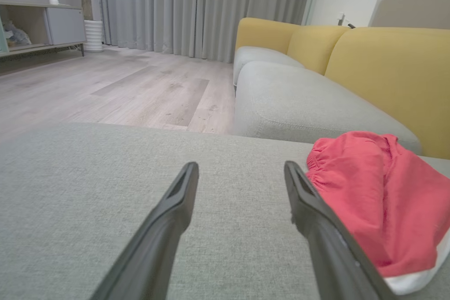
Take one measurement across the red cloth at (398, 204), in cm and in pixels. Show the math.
Actual size: about 17.0 cm
Endpoints: (344, 134), (436, 253)
Size in the image = sqrt((436 - 344)^2 + (253 - 134)^2) = 150 px
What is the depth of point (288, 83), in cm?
92.1
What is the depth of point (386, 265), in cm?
16.6
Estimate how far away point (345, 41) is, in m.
1.31
